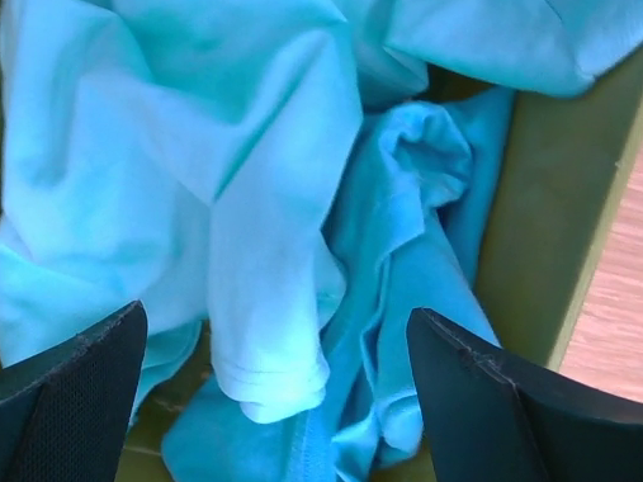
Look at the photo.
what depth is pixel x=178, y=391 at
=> The camera is 29.0 centimeters from pixel x=178, y=391.
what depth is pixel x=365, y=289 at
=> The camera is 20.6 centimeters from pixel x=365, y=289.
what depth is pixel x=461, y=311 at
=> The camera is 17.5 centimeters from pixel x=461, y=311.
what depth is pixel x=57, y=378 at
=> The camera is 8.7 centimeters from pixel x=57, y=378.
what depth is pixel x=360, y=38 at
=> The camera is 23.0 centimeters from pixel x=360, y=38.
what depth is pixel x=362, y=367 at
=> The camera is 21.5 centimeters from pixel x=362, y=367.
